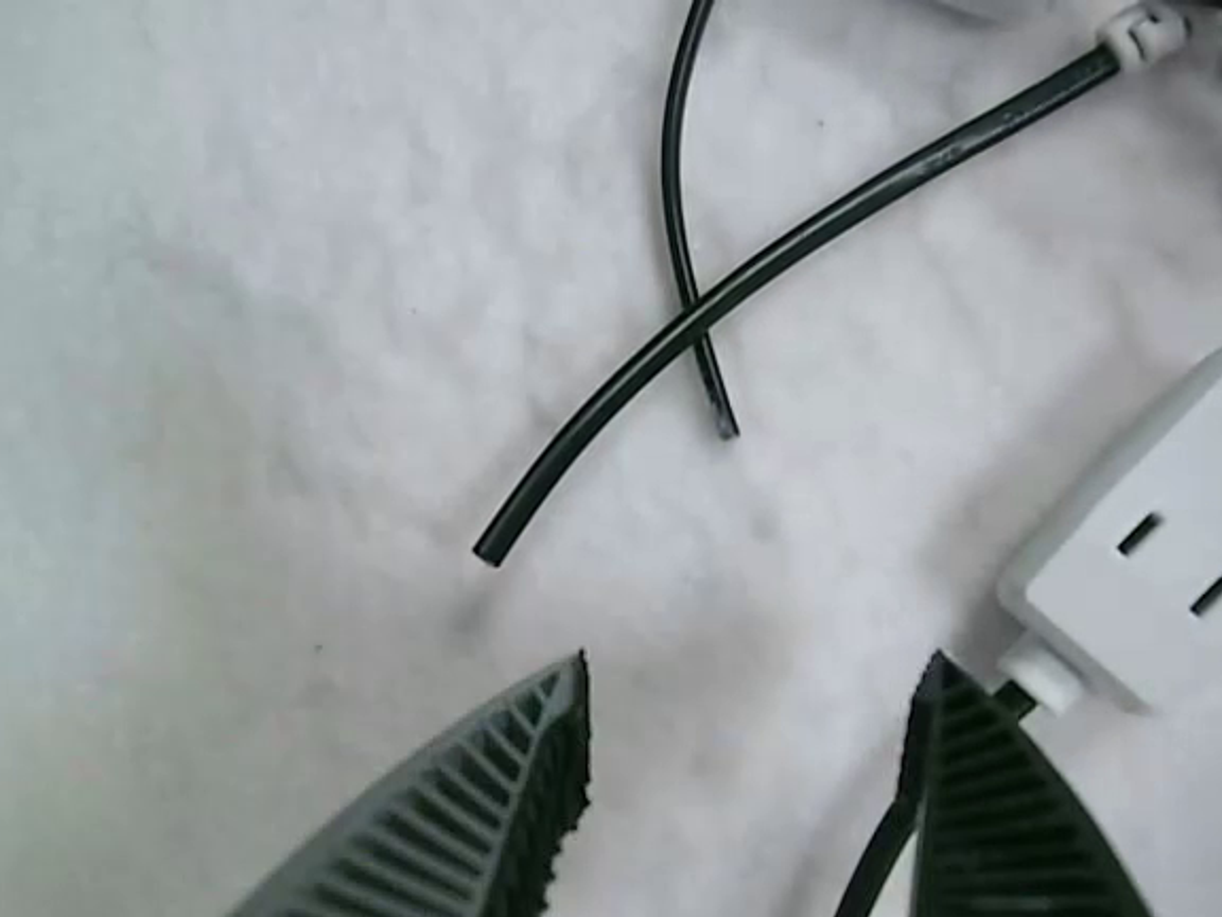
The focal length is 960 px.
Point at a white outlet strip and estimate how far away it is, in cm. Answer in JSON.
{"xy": [1186, 533], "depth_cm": 13.9}
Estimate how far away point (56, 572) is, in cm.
18.7
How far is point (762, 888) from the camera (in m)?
0.153
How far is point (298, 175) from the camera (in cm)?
18.2
